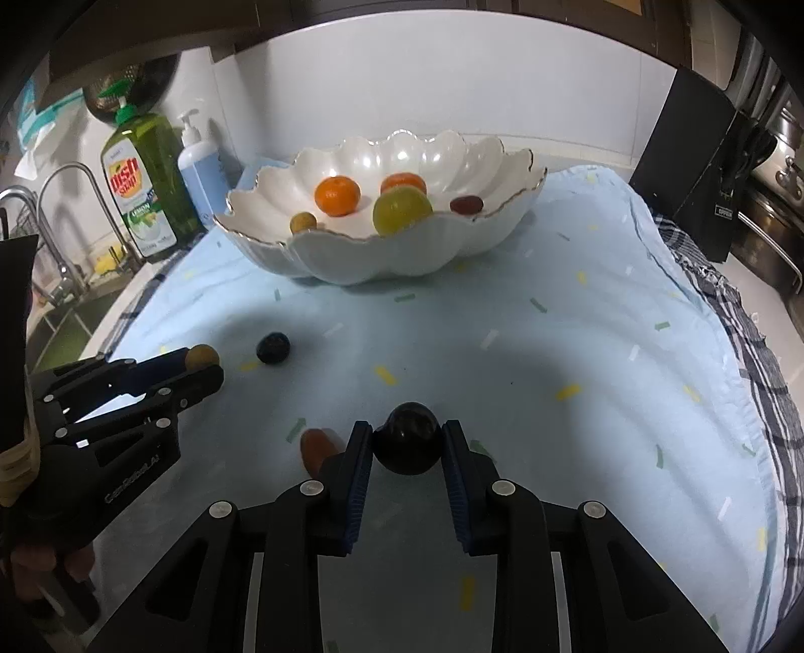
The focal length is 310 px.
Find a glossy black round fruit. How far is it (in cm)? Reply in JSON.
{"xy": [408, 443], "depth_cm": 11.0}
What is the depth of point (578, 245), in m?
0.24
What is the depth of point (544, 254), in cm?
23.2
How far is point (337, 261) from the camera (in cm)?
16.9
